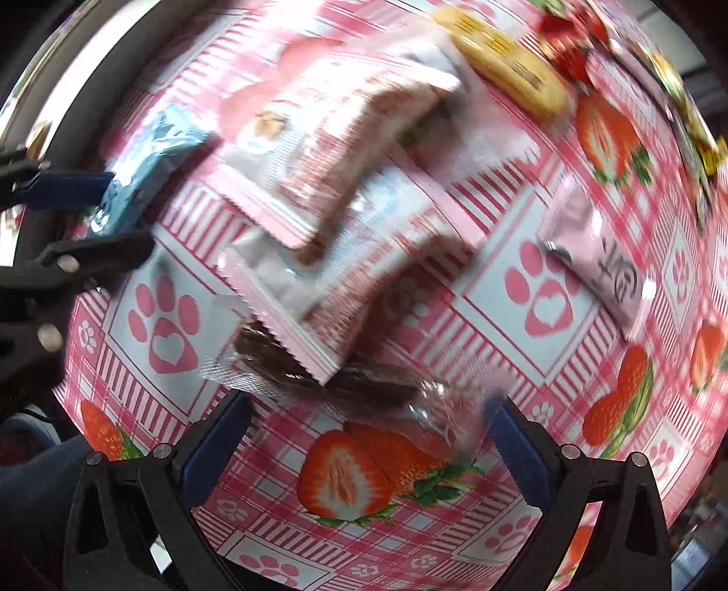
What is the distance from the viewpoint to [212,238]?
0.134 metres

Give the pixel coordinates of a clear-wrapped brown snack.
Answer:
[371, 390]

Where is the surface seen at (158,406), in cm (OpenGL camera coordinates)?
(-14.5, -6.7, -14.8)

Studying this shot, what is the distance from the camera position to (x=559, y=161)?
13.9 cm

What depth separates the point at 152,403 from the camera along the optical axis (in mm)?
148

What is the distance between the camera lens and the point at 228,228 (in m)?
0.134

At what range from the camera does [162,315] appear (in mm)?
140

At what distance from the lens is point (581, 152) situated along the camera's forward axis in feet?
0.453

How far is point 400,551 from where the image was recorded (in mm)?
177

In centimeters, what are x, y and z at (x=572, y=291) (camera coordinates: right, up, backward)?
(13.8, 1.3, -15.2)

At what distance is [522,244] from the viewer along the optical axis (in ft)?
0.475

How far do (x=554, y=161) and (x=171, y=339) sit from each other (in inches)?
10.78
